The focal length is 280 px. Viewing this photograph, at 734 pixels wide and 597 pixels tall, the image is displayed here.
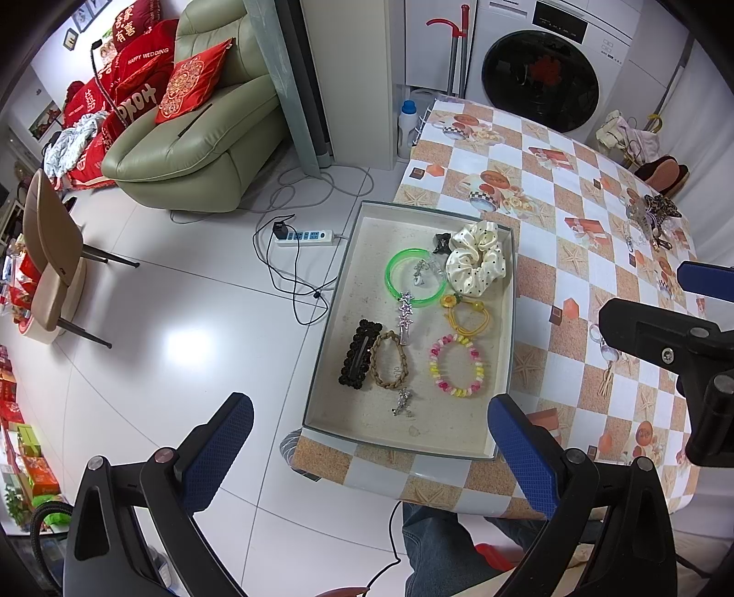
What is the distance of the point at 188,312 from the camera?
0.99m

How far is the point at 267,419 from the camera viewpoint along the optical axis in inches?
33.37

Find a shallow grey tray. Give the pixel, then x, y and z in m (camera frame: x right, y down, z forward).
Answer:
[330,322], at (-0.044, 0.010, 0.315)

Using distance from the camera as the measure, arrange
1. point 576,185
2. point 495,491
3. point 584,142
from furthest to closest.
point 584,142
point 576,185
point 495,491

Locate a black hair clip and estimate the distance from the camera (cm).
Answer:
[359, 353], 31.6 cm

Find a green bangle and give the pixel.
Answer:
(415, 275)

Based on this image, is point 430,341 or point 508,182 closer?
point 430,341

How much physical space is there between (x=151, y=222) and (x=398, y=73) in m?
1.45

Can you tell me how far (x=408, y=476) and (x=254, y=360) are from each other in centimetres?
77.5

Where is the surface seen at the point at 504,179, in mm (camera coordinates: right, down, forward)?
(228, -228, 404)

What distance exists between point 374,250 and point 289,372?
0.65 metres

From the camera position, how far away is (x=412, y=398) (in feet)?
1.00

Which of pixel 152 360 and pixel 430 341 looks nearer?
pixel 430 341

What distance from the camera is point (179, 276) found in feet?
3.42

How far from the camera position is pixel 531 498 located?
64 millimetres

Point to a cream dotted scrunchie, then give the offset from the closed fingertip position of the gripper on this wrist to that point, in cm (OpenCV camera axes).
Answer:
(476, 264), offset (13.9, -9.8, 21.6)

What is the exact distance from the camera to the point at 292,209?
109.6cm

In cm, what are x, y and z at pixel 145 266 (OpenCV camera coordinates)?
(-113.8, -23.8, 108.3)

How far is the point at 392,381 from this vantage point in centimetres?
31.1

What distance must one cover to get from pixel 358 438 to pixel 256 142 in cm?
100.3

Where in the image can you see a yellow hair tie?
(465,315)

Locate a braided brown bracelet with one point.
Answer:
(388, 360)

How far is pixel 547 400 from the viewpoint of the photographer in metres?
0.29
